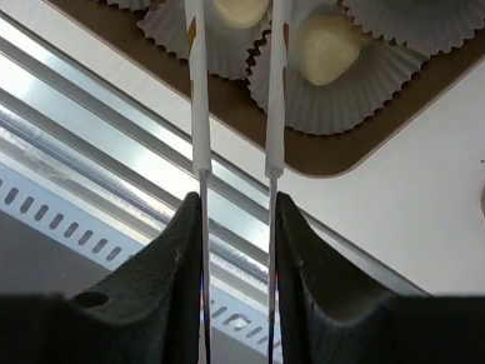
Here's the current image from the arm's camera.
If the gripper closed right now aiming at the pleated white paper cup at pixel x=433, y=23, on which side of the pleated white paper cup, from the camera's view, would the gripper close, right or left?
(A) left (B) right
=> (A)
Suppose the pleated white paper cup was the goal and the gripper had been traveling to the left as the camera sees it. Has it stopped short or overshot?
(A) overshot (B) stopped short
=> (A)
